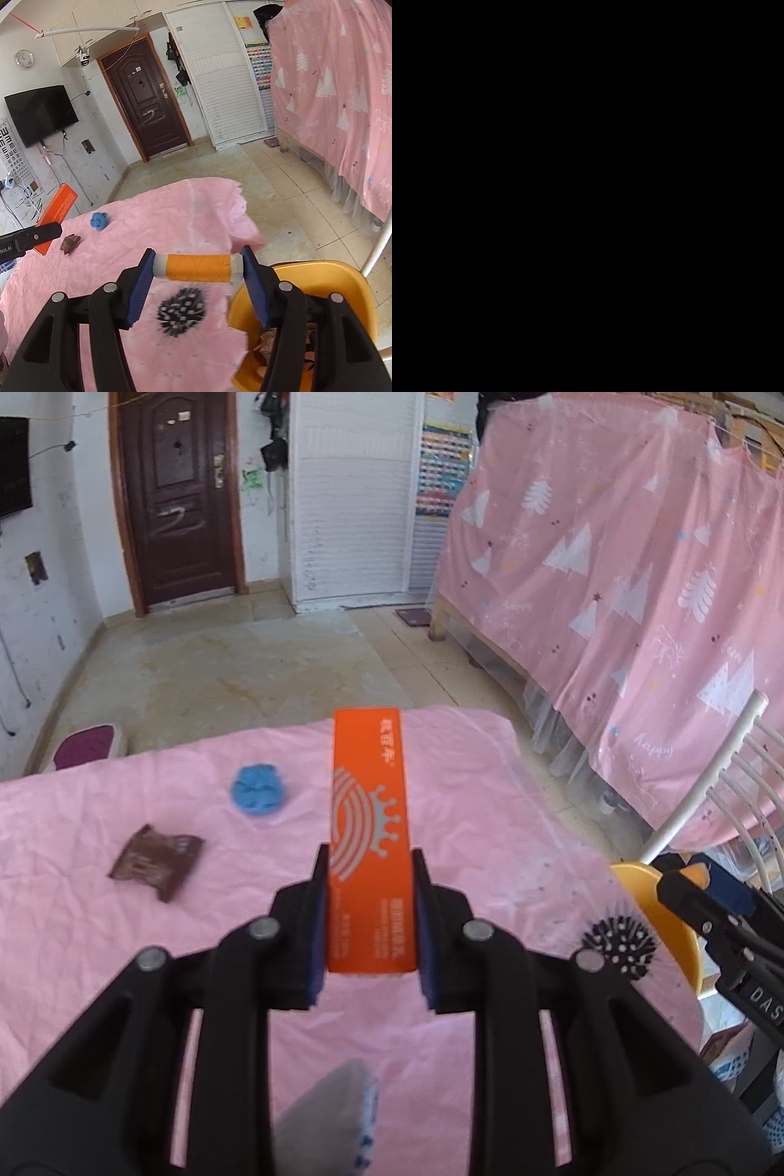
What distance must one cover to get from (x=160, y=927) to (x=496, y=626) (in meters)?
1.644

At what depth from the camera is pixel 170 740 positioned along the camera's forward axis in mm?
1322

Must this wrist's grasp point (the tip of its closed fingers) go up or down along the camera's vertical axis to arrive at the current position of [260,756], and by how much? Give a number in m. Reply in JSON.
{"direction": "up", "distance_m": 0.051}

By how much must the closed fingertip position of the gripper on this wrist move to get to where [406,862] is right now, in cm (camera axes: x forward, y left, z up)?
(-2.9, -1.3, 0.9)

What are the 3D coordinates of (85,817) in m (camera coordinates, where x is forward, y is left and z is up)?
(0.209, 0.231, -0.028)

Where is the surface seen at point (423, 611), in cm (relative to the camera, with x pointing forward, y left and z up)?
(226.9, -22.2, 113.4)

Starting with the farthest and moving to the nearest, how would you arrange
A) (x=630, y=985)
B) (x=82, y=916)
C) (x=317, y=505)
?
(x=317, y=505) → (x=82, y=916) → (x=630, y=985)

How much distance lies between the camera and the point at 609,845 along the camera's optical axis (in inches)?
46.50

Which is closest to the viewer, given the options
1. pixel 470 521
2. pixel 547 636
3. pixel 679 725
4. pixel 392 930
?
pixel 392 930

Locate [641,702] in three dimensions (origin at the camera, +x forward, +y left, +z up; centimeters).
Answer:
(97.7, -80.5, 25.1)

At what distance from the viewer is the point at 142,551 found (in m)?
1.793

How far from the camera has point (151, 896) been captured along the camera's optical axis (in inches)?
7.29

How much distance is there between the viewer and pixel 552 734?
1.329 meters

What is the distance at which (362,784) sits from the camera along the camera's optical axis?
0.115 m

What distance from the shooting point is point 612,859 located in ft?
3.750

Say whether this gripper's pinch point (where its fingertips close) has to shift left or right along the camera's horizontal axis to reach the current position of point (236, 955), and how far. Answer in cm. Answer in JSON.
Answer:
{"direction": "left", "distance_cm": 2.3}

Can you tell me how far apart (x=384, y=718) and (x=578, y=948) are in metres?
0.175

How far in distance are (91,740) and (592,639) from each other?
75.09 inches

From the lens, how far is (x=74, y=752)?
1.044m

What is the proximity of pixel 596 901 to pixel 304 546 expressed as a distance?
7.553ft

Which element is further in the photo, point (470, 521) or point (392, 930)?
point (470, 521)

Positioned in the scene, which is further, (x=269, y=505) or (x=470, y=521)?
(x=269, y=505)

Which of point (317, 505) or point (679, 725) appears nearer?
point (679, 725)

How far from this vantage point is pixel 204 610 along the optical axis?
216.4 cm

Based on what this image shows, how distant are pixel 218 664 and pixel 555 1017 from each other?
78.99 inches

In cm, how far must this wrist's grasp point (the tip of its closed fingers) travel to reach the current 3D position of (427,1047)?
10.5

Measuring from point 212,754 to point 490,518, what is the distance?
1683 millimetres
